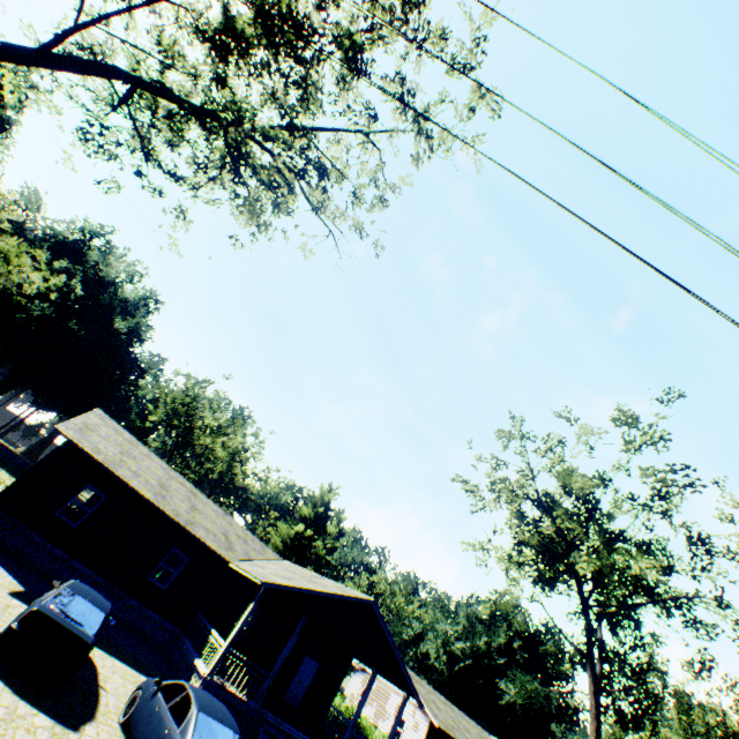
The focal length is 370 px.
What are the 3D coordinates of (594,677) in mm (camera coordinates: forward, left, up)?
(19406, -11795, -16162)

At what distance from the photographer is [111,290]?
6356cm

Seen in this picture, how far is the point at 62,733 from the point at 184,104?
55.4 feet

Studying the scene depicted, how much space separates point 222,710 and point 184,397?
1990 inches

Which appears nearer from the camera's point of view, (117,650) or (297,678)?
(117,650)

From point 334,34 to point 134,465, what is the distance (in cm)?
2000

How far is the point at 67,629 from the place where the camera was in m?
8.76

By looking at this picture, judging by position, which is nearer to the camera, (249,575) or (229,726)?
(229,726)

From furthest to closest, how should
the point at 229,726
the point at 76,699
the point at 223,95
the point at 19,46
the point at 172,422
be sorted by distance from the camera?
the point at 172,422 → the point at 223,95 → the point at 19,46 → the point at 76,699 → the point at 229,726

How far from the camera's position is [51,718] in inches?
307

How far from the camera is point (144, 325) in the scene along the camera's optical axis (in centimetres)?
6894

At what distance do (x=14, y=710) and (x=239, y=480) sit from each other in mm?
76834

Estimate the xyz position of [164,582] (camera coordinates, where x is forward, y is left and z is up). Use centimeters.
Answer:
(2395, 1329, -1381)

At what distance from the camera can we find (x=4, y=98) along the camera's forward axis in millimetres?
53969

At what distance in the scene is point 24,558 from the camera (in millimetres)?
16250

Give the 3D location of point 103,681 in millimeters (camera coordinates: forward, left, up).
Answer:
(10828, 7800, -9153)

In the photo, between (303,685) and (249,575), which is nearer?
(249,575)

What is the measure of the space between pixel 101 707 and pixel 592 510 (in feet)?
80.3

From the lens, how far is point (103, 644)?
527 inches

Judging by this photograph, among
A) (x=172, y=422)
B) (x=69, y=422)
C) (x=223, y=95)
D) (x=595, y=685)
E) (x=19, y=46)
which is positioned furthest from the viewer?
(x=172, y=422)

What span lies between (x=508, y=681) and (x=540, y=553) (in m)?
36.4

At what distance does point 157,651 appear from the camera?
17.1 metres

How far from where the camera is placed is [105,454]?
56.8 ft
